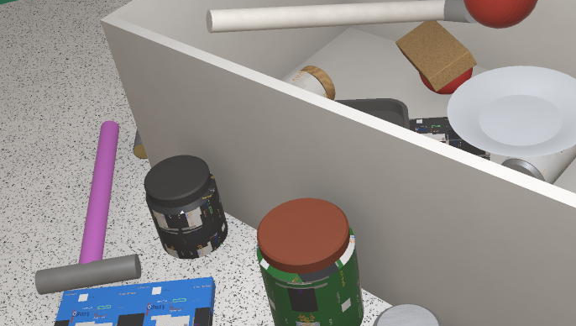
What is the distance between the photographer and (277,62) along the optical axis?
105.4 centimetres

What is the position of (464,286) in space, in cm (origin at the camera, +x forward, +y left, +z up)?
(65.2, -14.9, -10.4)

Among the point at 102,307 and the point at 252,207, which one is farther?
the point at 252,207

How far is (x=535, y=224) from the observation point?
55.1cm

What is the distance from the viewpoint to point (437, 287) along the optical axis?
0.681 m

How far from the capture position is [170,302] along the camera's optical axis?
774mm

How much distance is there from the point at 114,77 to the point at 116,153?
0.657 ft

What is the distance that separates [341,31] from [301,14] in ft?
0.983

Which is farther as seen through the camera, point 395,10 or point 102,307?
point 395,10

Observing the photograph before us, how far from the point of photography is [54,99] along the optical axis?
1.129 metres

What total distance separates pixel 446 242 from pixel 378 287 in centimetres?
13.6

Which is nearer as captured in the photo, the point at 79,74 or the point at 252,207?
the point at 252,207

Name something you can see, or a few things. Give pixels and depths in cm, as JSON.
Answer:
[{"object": "box", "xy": [436, 54], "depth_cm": 90.7}, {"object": "hammer", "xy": [94, 232], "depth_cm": 85.8}, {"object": "jar", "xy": [311, 273], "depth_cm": 65.5}]

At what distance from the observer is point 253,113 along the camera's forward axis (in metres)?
0.722

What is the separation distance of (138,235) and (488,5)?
46.2cm

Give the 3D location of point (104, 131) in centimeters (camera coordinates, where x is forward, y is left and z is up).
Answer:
(100.3, 24.2, 4.2)

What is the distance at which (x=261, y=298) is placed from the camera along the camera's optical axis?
0.781 metres

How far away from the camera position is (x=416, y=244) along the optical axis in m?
0.665
